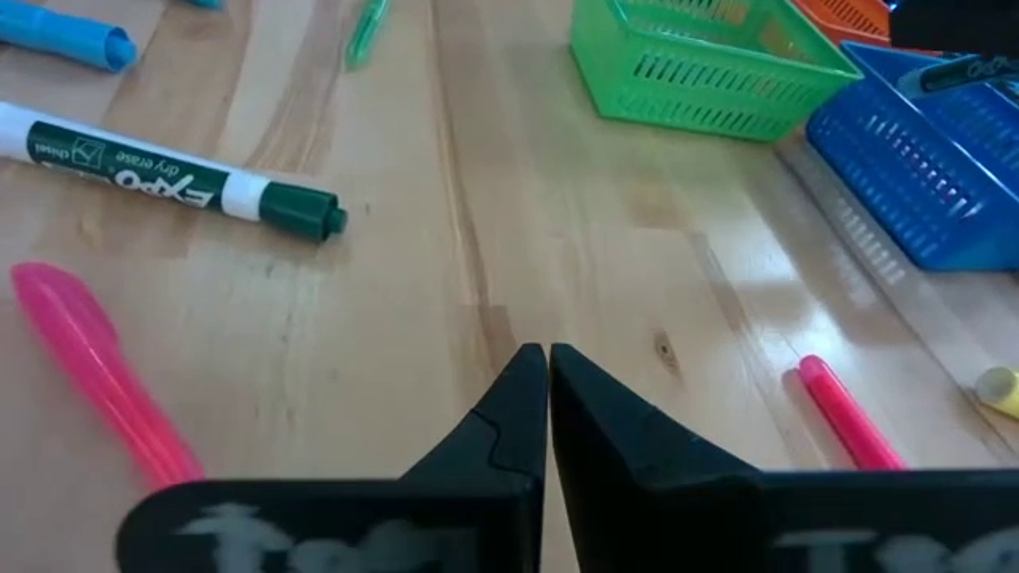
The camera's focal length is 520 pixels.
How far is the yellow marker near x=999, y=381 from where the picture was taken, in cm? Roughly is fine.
Approximately 22 cm.
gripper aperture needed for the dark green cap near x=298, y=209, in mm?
Approximately 16 mm.
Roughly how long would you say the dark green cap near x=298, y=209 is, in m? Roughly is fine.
Approximately 0.03 m.
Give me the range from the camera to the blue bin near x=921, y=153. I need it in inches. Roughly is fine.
Approximately 11 in.
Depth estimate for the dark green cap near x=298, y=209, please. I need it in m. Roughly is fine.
Approximately 0.18 m.
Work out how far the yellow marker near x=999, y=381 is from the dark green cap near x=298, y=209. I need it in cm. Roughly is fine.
Approximately 30 cm.
